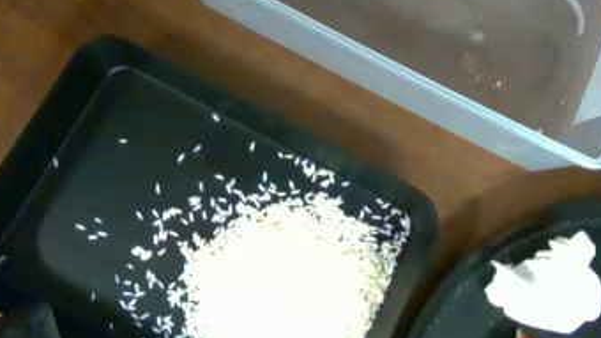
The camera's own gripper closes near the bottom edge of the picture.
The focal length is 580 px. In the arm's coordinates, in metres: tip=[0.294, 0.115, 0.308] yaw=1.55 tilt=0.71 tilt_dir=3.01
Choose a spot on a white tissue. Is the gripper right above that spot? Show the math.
White tissue: at (547, 292)
Where the gripper would land: (296, 285)
Error right in the image ≈ 0.165 m
Error up in the image ≈ -0.004 m
Image right, in the arm's axes = (cos(yaw), sin(yaw)) = (cos(1.55), sin(1.55)) = (0.021, 1.000)
Image up, in the arm's axes = (-sin(yaw), cos(yaw)) = (-1.000, 0.021)
Move = error right × image right + error up × image up = 0.165 × (0.021, 1.000) + (-0.004) × (-1.000, 0.021) = (0.007, 0.165) m
Target = tip + move = (0.294, 0.115) + (0.007, 0.165) = (0.301, 0.280) m
Length of the move = √(0.007² + 0.165²) = 0.165 m
Lined up (within 0.02 m)? 0.165 ≥ 0.02, so no
